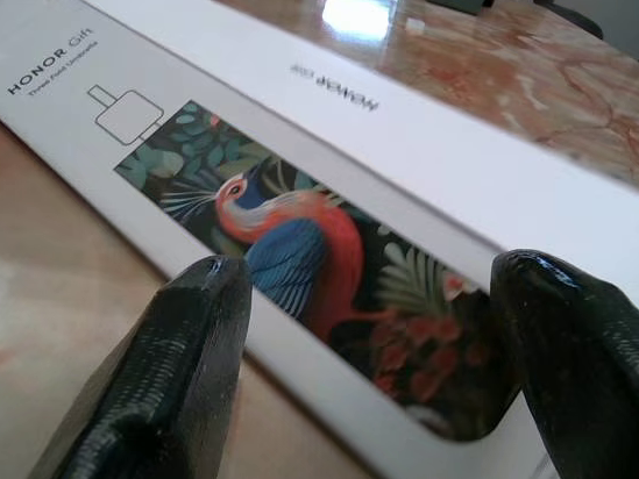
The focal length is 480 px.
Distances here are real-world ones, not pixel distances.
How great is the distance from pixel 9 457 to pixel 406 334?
0.084 m

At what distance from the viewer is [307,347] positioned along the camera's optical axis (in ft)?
0.373

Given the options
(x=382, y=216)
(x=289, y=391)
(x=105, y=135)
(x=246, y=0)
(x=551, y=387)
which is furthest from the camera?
(x=246, y=0)

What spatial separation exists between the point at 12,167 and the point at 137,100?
47 mm

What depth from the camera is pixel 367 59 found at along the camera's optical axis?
331 mm

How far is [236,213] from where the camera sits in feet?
0.456

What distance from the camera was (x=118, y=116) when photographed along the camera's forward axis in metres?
0.168

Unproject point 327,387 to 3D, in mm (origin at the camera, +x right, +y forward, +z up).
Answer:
(2, 109, -34)

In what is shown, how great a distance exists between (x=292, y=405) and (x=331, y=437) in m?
0.011

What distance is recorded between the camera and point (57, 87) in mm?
181

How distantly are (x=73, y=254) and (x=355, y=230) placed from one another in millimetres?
79

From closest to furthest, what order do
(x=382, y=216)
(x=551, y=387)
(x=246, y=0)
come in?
(x=551, y=387) < (x=382, y=216) < (x=246, y=0)

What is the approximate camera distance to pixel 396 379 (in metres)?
0.106

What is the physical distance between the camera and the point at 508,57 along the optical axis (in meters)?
0.420

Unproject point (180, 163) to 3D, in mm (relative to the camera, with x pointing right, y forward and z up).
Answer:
(-44, 153, 24)

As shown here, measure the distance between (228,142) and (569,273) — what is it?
4.35 inches

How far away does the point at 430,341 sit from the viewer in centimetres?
11.0

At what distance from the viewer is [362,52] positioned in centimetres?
34.3

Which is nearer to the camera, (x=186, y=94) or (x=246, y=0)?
(x=186, y=94)

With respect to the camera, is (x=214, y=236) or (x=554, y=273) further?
(x=214, y=236)

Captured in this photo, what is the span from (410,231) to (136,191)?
8.6cm

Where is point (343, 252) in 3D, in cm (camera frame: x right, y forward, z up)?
(0.7, 12.6, -0.3)

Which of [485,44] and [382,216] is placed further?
[485,44]
